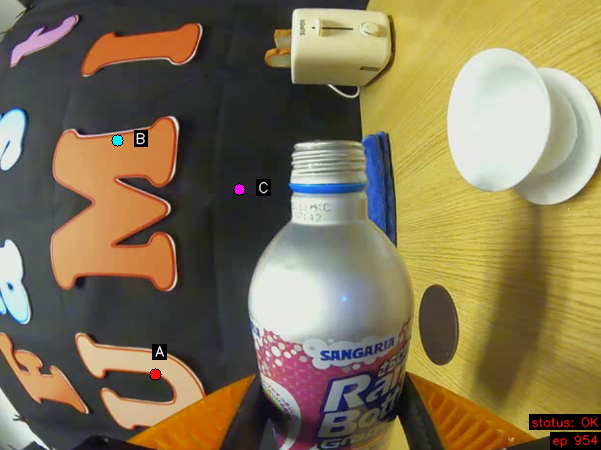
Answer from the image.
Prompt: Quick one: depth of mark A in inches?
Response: The camera is 19.5 inches from mark A.

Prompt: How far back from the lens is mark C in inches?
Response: It's about 21.6 inches away.

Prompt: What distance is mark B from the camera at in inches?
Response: 20.7 inches or so.

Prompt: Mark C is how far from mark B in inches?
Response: Roughly 11.2 inches in a straight line.

